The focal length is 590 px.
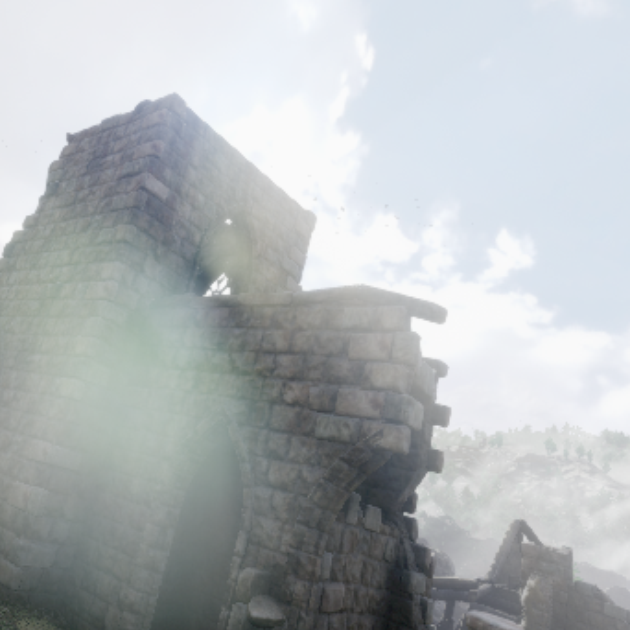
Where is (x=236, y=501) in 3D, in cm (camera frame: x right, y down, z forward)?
(-181, 409, 1311)

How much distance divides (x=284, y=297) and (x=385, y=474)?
4.00 m

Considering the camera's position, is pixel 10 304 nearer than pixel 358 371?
No

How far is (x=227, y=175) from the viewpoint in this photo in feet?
46.4

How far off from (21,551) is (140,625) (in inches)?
95.4

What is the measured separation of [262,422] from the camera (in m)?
9.49

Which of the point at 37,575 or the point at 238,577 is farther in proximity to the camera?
the point at 37,575

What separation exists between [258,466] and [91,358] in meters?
4.08

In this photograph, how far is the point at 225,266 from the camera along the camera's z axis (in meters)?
17.9

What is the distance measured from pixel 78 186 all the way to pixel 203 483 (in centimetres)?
771

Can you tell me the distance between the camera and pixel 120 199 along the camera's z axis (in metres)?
12.2

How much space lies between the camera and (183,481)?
1007 centimetres

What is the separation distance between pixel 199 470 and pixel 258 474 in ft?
15.3

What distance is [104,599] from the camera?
9851 millimetres

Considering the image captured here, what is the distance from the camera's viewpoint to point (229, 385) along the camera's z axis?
1014 cm

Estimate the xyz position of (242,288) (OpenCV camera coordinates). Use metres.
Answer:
(-1.91, -0.69, 14.73)

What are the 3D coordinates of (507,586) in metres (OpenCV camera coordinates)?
(8.59, 12.60, 30.44)

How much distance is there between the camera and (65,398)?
1068 cm

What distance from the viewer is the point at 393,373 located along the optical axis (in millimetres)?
8593

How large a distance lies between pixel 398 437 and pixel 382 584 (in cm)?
369

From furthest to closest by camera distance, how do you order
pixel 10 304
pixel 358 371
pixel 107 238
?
pixel 10 304, pixel 107 238, pixel 358 371

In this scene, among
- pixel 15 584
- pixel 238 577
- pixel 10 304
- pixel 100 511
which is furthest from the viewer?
pixel 10 304

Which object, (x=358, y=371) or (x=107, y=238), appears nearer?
(x=358, y=371)
